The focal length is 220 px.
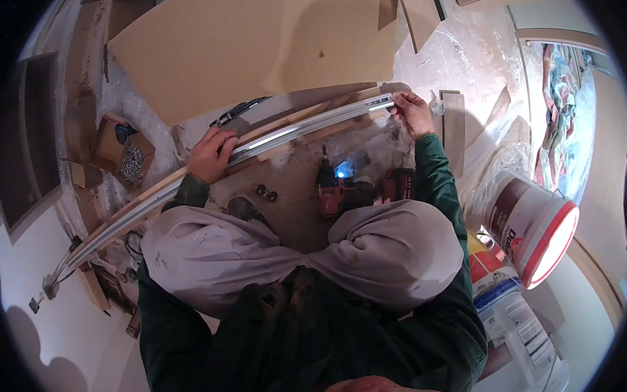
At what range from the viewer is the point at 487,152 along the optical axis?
0.515 metres

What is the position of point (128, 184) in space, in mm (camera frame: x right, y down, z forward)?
(-613, -43, 511)

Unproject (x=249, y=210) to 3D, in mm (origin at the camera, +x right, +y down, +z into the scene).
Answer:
(-177, 40, 574)

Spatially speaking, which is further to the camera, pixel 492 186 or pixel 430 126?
pixel 492 186

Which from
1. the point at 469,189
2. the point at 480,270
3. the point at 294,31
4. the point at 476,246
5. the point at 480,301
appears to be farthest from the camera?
the point at 469,189

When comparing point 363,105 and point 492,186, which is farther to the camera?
point 492,186

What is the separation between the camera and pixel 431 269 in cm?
19.3

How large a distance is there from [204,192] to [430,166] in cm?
46.8

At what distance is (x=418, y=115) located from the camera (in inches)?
15.47

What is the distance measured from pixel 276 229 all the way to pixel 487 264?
2.018ft

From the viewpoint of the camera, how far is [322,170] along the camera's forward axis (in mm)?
531

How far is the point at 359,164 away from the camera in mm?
539

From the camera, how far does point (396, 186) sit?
49.7cm

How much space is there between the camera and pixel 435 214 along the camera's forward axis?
9.19 inches

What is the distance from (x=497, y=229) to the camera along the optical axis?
1.604ft

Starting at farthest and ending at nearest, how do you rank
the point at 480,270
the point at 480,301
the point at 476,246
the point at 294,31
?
the point at 476,246 > the point at 480,270 > the point at 480,301 > the point at 294,31

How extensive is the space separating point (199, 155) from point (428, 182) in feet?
1.495

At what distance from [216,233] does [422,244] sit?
0.821 feet

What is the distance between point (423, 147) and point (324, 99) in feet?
0.837

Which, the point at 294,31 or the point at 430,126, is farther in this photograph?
the point at 430,126

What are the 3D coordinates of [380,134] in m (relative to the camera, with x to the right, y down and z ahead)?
(0.161, -0.149, 0.489)

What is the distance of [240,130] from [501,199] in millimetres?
792

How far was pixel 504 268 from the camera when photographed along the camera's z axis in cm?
34.7
